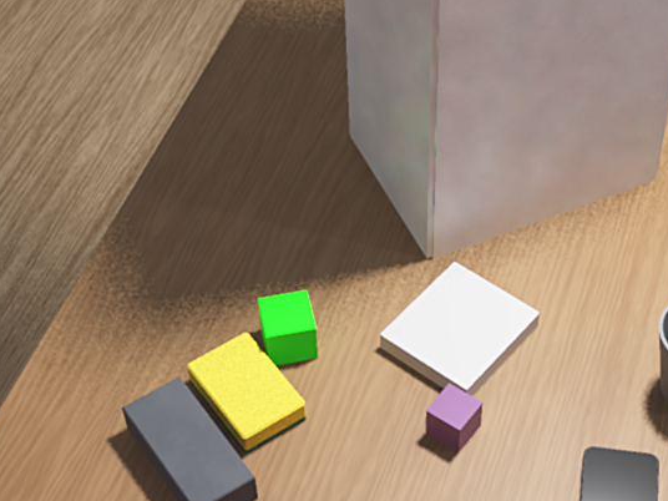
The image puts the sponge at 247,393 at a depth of 1.32 metres.
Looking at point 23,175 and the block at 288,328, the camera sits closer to the block at 288,328.
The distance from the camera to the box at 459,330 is 1.36 metres.
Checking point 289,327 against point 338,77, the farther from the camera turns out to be point 338,77.
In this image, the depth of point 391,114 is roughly 1.41 metres.
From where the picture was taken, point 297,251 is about 1.47 metres away.
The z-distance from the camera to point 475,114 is 1.32 metres.
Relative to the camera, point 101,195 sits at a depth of 2.77 metres.
